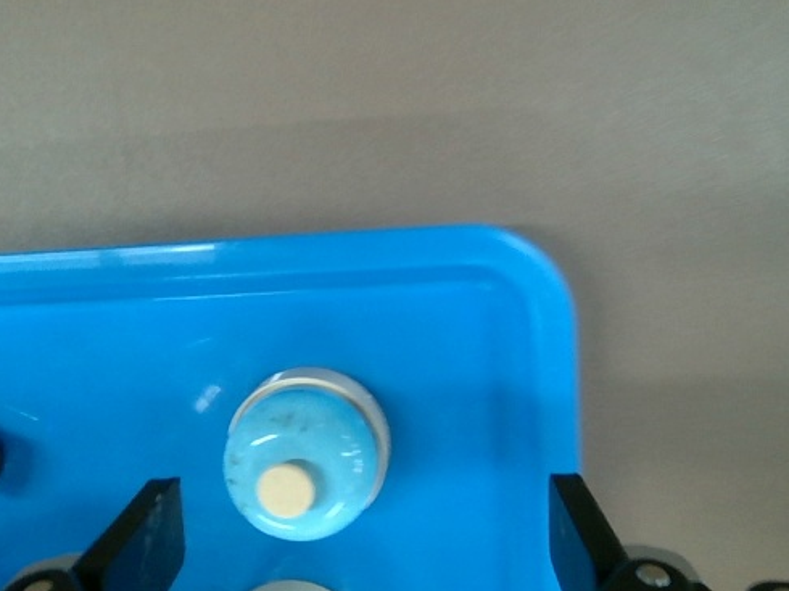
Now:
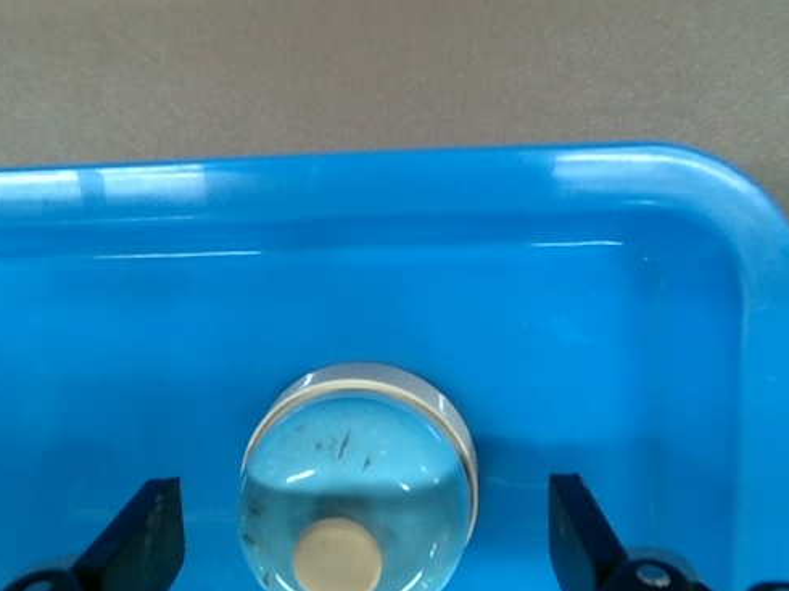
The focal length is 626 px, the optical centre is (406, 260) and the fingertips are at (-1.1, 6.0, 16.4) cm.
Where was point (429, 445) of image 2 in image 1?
[343, 415]
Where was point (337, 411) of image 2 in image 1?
[286, 398]
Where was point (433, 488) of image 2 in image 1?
[347, 441]
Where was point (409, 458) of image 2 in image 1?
[331, 423]
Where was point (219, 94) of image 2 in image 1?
[209, 190]
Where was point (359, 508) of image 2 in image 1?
[300, 456]
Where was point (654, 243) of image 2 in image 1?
[487, 283]
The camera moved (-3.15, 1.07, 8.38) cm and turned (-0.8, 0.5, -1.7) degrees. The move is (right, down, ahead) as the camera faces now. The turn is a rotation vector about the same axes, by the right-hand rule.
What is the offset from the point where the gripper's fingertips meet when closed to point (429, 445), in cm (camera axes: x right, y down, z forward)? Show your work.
Same point in image 1: (343, 415)
Lens distortion: small
Corrected for the turn = (343, 415) rotated by (0.8, -0.5, 1.7) degrees = (333, 404)
Disparity in x = 333 - 429 = -96 px
Pixels from centre = 333 - 406 = -73 px
Depth = (focal length × move right - pixels from centre × move ahead) / disparity = (626 × (-3.15) - (-73) × 8.38) / (-96) = (-1971.9 - (-611.74)) / (-96) = -1360.16 / (-96) = 14.2 cm
Right of the camera = (x - centre x) × depth / focal length = (429 - 406) × 14.2 / 626 = 0.5 cm
Down from the camera = (y - centre y) × depth / focal length = (445 - 260) × 14.2 / 626 = 4.2 cm
Offset = (right, down, depth) - fingertips = (0.5, 4.2, 14.2) - (-1.1, 6.0, 16.4) = (1.6, -1.8, -2.2) cm
If I closed now, would that point be between the fingertips? no
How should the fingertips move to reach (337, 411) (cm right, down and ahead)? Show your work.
Same point in image 1: (286, 398)
Lens distortion: small
Corrected for the turn = (286, 398) rotated by (0.8, -0.5, 1.7) degrees = (277, 385)
Disparity in x = 277 - 337 = -60 px
Pixels from centre = 277 - 406 = -129 px
Depth = (focal length × move right - pixels from centre × move ahead) / disparity = (626 × (-3.15) - (-129) × 8.38) / (-60) = (-1971.9 - (-1081.02)) / (-60) = -890.88 / (-60) = 14.8 cm
Right of the camera = (x - centre x) × depth / focal length = (337 - 406) × 14.8 / 626 = -1.6 cm
Down from the camera = (y - centre y) × depth / focal length = (411 - 260) × 14.8 / 626 = 3.6 cm
Offset = (right, down, depth) - fingertips = (-1.6, 3.6, 14.8) - (-1.1, 6.0, 16.4) = (-0.5, -2.4, -1.6) cm
If I closed now, would that point be between the fingertips? no
